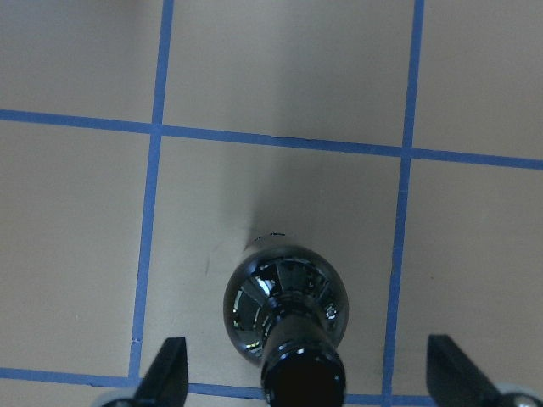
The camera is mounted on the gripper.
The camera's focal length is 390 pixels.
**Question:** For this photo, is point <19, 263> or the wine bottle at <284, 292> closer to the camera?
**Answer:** The wine bottle at <284, 292>, it seems.

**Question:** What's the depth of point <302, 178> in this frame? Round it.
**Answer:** Roughly 38 centimeters.

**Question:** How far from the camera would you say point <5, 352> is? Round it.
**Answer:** Roughly 36 centimeters from the viewpoint.

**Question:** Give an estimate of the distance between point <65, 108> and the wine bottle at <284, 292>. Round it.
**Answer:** Straight line: 29 centimeters.

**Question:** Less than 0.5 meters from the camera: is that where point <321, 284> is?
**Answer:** yes

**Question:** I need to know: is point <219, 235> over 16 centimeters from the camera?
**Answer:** yes

